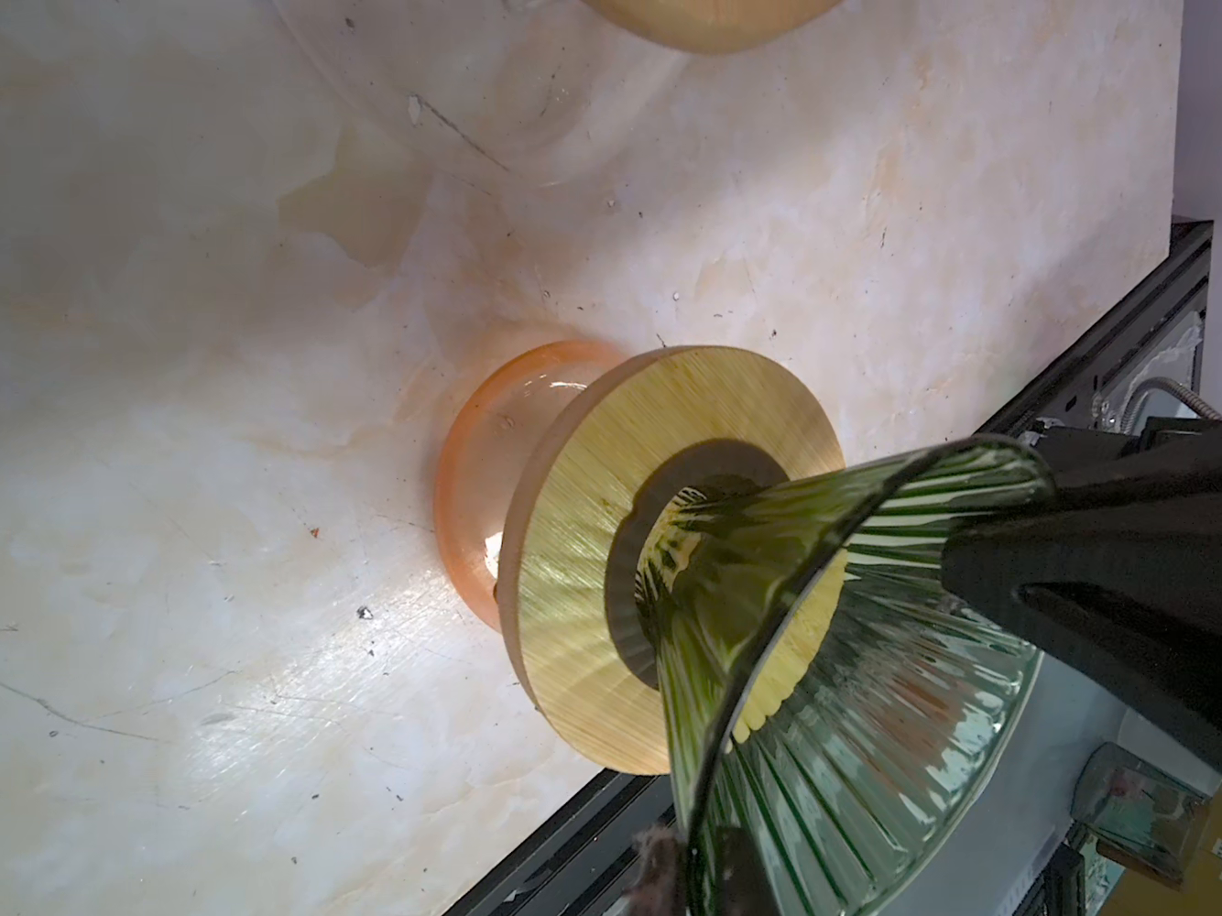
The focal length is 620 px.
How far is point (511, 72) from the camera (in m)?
0.19
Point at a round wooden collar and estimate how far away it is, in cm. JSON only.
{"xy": [694, 418], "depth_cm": 13.9}
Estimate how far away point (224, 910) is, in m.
0.20
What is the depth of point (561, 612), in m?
0.13
